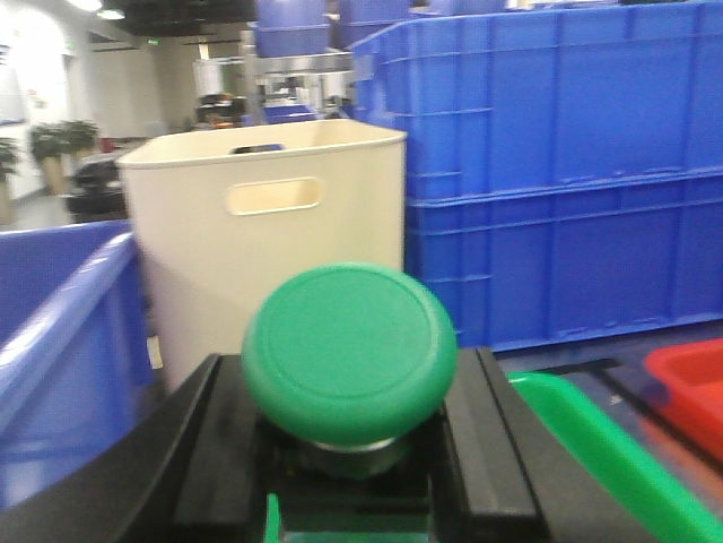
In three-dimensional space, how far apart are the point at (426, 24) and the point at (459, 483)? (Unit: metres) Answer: 0.460 metres
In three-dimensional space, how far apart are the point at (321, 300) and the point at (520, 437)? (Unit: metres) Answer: 0.038 metres
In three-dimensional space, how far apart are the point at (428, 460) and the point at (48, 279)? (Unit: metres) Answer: 0.510 metres
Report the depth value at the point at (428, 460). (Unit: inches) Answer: 3.6 inches
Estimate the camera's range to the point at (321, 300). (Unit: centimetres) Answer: 9.6 centimetres
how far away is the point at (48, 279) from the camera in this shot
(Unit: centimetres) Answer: 51.3 centimetres
